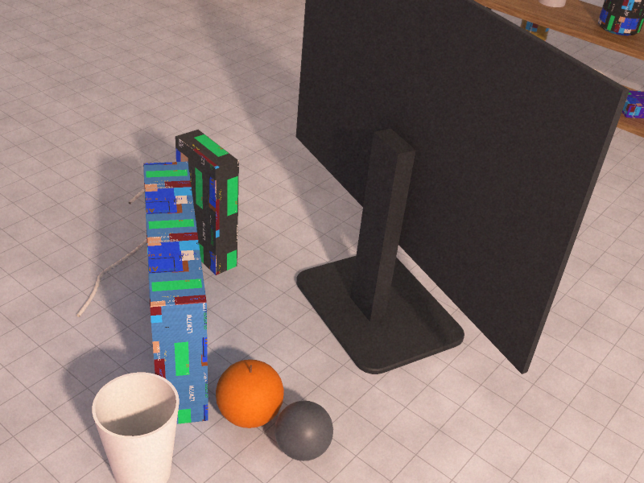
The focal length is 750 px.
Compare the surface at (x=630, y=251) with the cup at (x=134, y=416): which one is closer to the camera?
the cup at (x=134, y=416)
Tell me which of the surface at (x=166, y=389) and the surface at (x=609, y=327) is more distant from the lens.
the surface at (x=609, y=327)
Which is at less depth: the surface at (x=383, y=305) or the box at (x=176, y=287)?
the box at (x=176, y=287)
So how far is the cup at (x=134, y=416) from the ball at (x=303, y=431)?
187 mm
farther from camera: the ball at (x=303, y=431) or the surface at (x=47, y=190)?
the surface at (x=47, y=190)
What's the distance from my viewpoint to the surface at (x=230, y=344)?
996 mm
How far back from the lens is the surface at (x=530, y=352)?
791 mm
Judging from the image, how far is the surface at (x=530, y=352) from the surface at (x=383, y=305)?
278 mm
